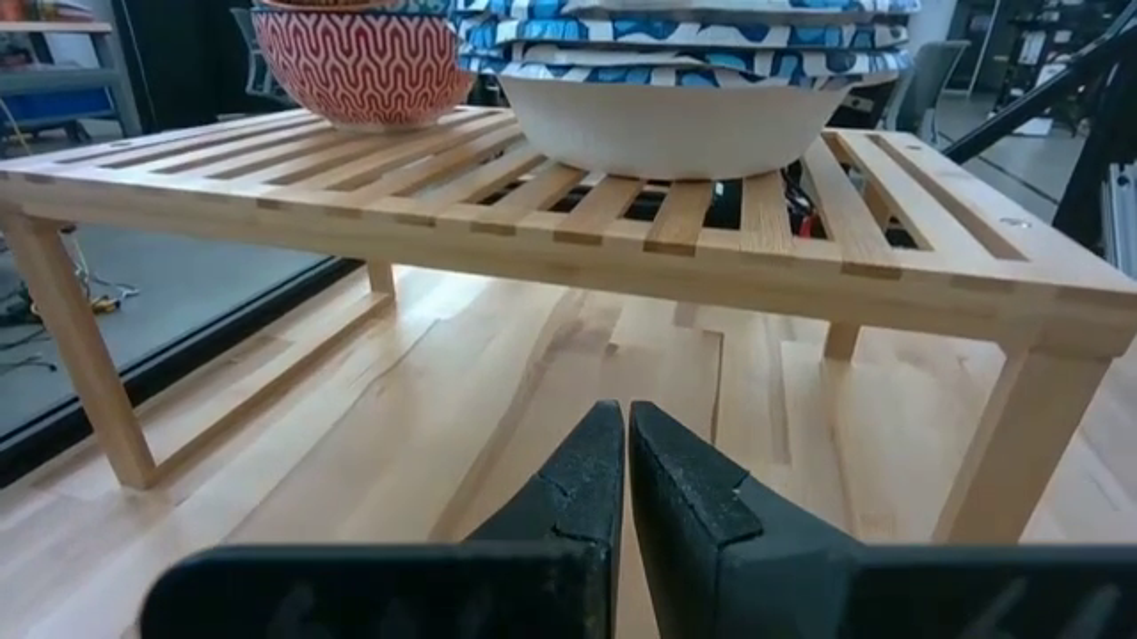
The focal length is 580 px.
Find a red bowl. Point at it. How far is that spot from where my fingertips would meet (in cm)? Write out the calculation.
Where the fingertips would meet: pixel (626, 426), depth ≈ 11.0 cm
Red bowl: pixel (365, 68), depth ≈ 27.3 cm
Forward = object depth − fingertip depth = 27.3 − 11.0 = 16.3 cm
Right of the fingertips ≈ -11.0 cm
Down from the fingertips ≈ -14.2 cm
Total distance = √(forward² + right² + down²) = √(16.3² + (-11.0)² + (-14.2)²) = 24.3 cm
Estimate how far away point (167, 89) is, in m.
4.55
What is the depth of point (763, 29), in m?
0.17
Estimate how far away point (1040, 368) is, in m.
0.15
